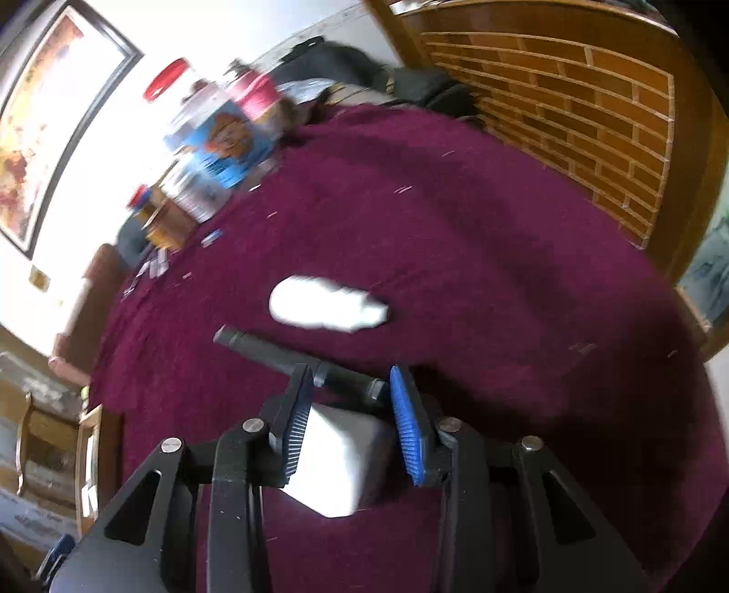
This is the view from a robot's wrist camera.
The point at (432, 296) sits 0.142 metres from the camera.
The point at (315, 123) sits 0.365 metres from the camera.
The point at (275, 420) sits 0.080 metres from the camera.
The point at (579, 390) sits 0.081 metres from the camera.
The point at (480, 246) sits 0.137 metres from the camera.
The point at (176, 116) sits 0.258 metres from the camera.
